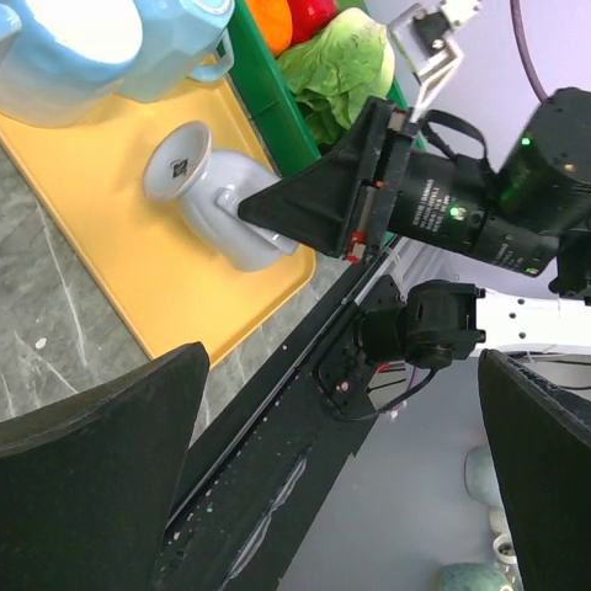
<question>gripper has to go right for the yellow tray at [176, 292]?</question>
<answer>no</answer>
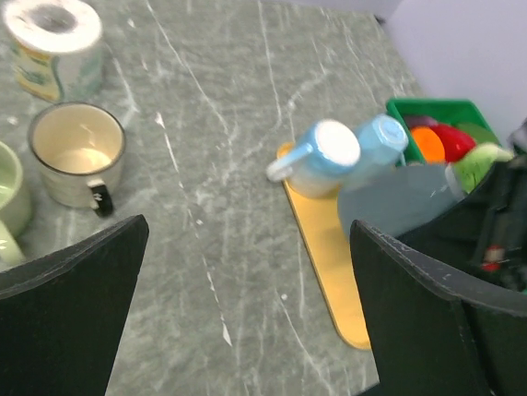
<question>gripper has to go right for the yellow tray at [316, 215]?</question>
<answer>yes</answer>
